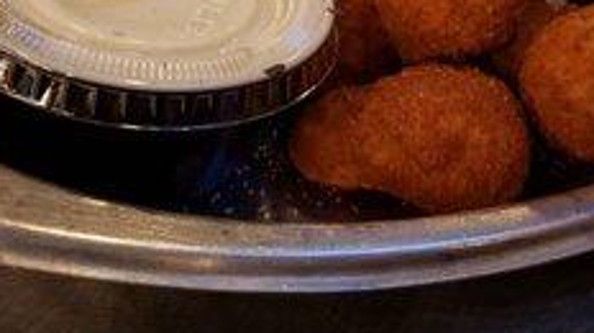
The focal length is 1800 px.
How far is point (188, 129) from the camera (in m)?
0.287
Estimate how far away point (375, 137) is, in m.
0.306
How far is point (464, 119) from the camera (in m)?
0.306
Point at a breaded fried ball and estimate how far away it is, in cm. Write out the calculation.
Location: (418, 139)
Endpoints: (290, 137), (528, 144)
Span in the image = √((528 - 290)² + (144 - 137)²) = 238 px
Actual span ≈ 4.1 cm
Depth = focal length · actual span / span in the image = 1800 · 4.1 / 238 = 31.0 cm
